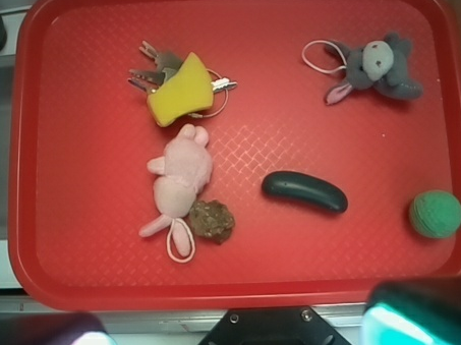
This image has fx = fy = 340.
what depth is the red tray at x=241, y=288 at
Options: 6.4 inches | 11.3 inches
11.3 inches
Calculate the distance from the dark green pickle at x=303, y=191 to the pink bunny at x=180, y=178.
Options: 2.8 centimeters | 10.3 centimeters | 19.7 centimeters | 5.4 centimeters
10.3 centimeters
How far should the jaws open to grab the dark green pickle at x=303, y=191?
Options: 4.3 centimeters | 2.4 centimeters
2.4 centimeters
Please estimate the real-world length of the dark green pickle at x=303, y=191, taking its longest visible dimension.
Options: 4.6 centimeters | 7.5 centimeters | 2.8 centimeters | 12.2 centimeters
7.5 centimeters
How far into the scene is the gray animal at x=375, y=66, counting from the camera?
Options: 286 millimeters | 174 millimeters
286 millimeters
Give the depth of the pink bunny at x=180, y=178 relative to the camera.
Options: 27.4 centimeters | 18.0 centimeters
27.4 centimeters
